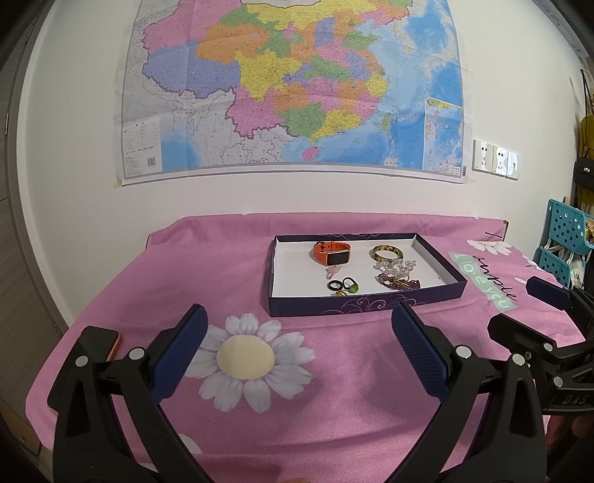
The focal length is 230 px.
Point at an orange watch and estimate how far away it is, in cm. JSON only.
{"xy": [330, 253], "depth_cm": 37.9}
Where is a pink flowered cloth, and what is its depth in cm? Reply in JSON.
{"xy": [339, 406], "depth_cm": 16.4}
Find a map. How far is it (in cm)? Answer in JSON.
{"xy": [234, 86], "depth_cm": 40.2}
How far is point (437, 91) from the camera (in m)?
0.399
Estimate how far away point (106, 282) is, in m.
0.600
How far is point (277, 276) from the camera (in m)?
0.358
